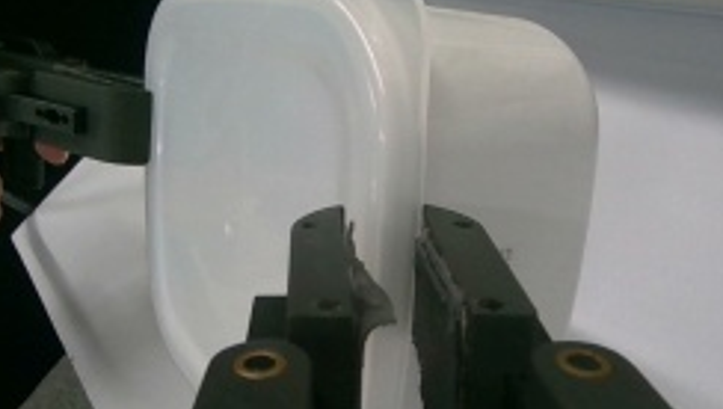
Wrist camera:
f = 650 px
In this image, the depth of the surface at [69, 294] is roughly 16.1 inches.
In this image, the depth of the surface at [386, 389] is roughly 3.9 inches.
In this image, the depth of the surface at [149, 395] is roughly 12.4 inches.
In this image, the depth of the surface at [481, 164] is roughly 5.0 inches.
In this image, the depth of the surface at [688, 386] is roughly 7.7 inches.
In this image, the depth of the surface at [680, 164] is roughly 9.4 inches.
